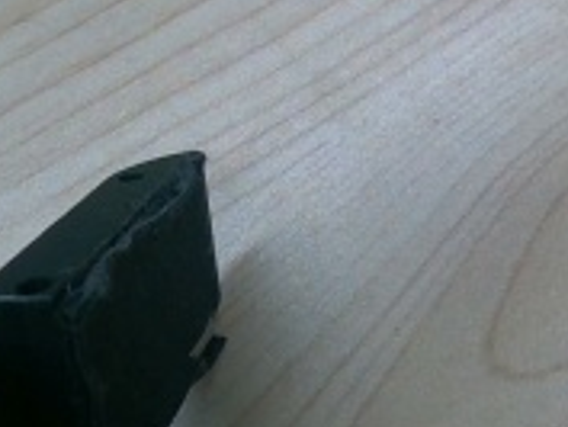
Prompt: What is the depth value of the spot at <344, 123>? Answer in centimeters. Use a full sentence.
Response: In camera coordinates, the spot at <344, 123> has a depth of 11.4 cm.

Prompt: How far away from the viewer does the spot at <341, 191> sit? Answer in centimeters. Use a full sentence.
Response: The spot at <341, 191> sits 10.9 cm from the camera.

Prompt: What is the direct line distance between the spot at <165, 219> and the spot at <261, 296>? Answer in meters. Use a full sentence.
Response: Between the spot at <165, 219> and the spot at <261, 296>, the distance is 0.027 m.

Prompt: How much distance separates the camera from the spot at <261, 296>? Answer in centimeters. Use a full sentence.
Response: The spot at <261, 296> sits 10.4 cm from the camera.

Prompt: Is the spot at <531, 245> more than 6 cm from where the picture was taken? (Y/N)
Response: Y

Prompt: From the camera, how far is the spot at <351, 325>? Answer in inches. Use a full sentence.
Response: In this image, the depth of the spot at <351, 325> is roughly 3.9 in.

